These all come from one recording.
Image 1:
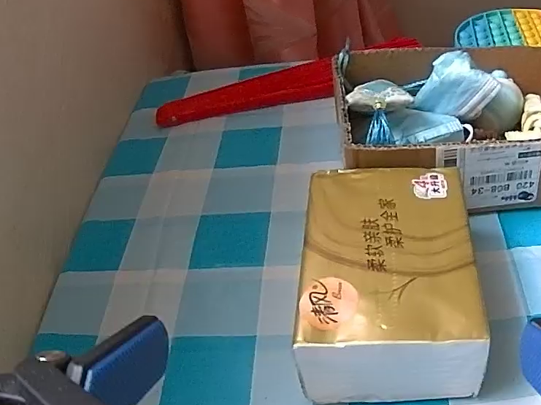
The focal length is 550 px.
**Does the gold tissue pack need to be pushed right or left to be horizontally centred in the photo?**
left

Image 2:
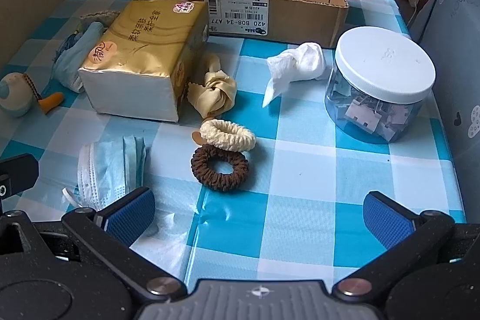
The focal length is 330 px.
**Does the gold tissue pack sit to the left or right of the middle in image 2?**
left

